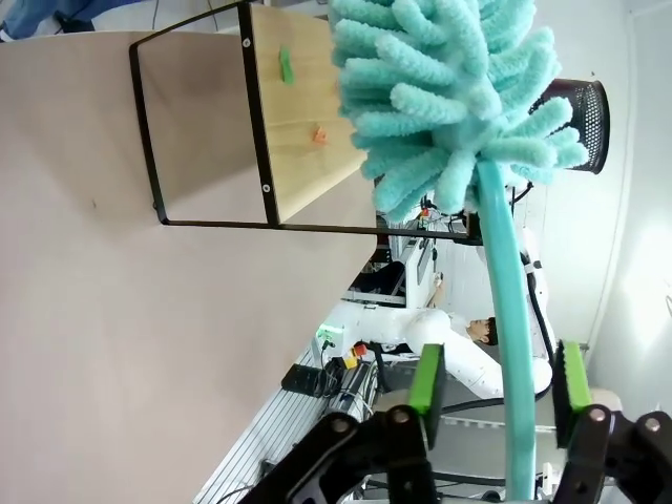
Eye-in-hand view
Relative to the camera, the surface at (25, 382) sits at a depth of 10.7 inches.
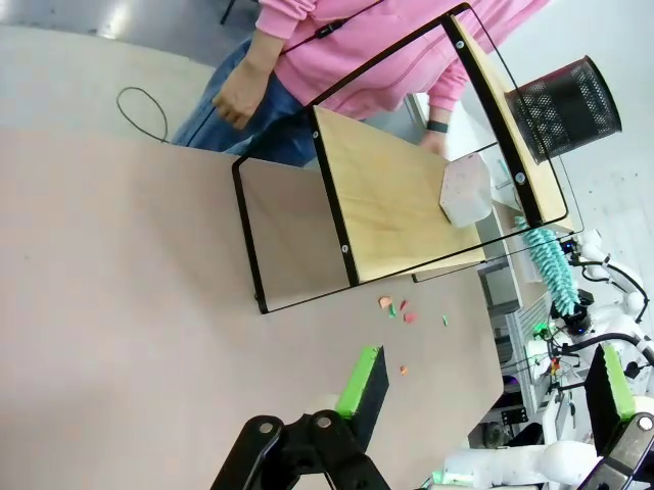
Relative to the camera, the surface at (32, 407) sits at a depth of 8.9 inches.
